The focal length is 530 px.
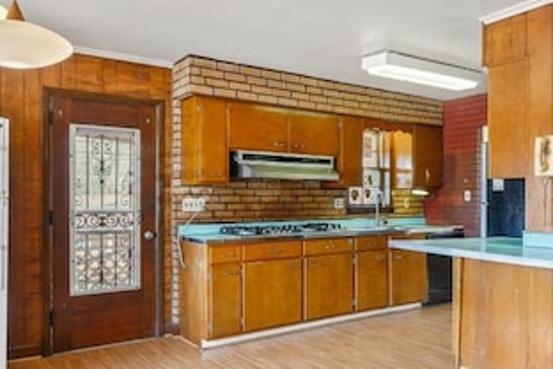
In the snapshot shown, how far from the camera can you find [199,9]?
150 inches

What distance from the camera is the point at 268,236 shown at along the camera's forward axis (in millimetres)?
4902

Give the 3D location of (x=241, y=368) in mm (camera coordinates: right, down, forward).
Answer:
(-246, 1406, 4052)

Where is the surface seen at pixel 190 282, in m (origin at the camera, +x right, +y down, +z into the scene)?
(-0.75, 0.91, 4.95)

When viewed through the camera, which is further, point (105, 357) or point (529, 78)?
point (105, 357)

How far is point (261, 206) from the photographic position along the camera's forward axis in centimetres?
559

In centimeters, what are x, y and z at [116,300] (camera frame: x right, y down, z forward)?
(-139, 105, 492)

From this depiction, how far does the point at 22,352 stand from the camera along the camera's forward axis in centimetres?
453

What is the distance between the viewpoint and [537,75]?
3363mm

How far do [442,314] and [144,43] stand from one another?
397 cm

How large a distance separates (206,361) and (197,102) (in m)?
2.25

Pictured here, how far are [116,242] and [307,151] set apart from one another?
2.03 metres

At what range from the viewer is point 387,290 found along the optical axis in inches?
224

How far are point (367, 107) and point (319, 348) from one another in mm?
2879

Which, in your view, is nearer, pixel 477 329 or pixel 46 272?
pixel 477 329

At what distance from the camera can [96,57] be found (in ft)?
16.2

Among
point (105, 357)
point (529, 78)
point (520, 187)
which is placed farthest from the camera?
point (520, 187)

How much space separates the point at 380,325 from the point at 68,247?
2944mm

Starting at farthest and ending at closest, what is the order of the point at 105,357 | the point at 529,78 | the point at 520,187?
1. the point at 520,187
2. the point at 105,357
3. the point at 529,78

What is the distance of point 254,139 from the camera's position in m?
5.17

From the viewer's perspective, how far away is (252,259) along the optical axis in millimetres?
4836

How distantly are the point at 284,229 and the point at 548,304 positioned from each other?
2.79 metres

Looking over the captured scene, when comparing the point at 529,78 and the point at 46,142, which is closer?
the point at 529,78
